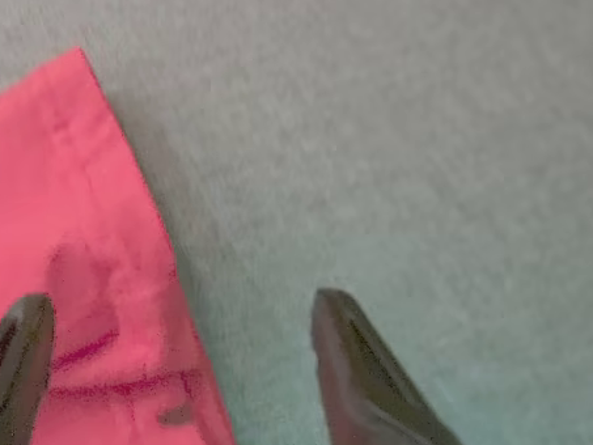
Give the depth of the hem near 169,321 relative to the camera. Use a full sentence. Answer: The camera is separated from the hem near 169,321 by 13.7 cm.
I need to know: is point 45,9 over 13 cm from the camera? Return a boolean. Answer: true
From this vantage point, how far off is point 473,15? Use a full sentence. Answer: The scene depth at point 473,15 is 20.6 cm.
Report the point-to-point distance between the hem near 169,321 and point 45,9. Use a full sentence. Answer: The distance separating the hem near 169,321 and point 45,9 is roughly 14.2 cm.
Point 537,90 or point 562,271, which one's closer? Use a full sentence. Answer: In this photo, of point 562,271 and point 537,90, the one closer to the camera is point 562,271.
What's the range from the camera to point 242,364? Use a full sentence. Answer: The z-distance from the camera to point 242,364 is 15.0 cm.
